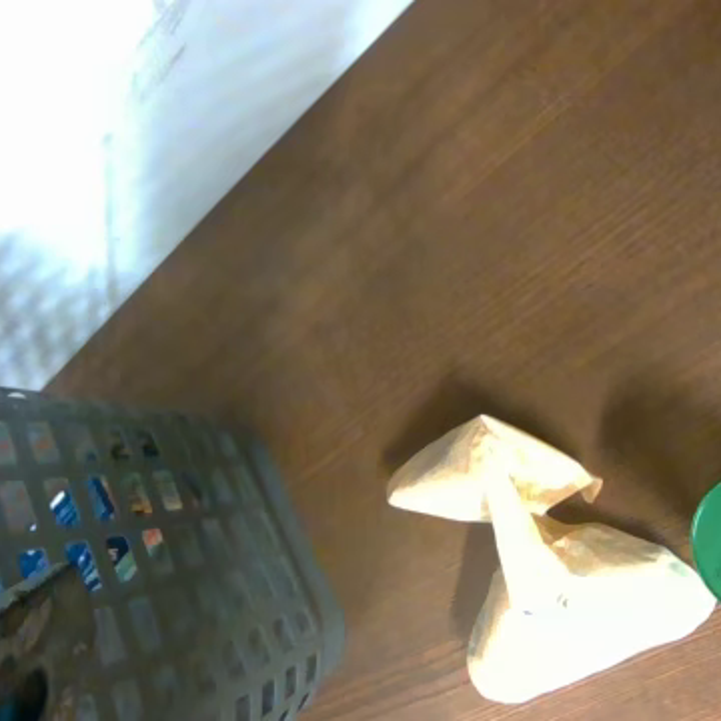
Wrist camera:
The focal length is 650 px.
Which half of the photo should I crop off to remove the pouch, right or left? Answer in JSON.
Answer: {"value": "right"}
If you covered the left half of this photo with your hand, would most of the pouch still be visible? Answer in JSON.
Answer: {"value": "yes"}
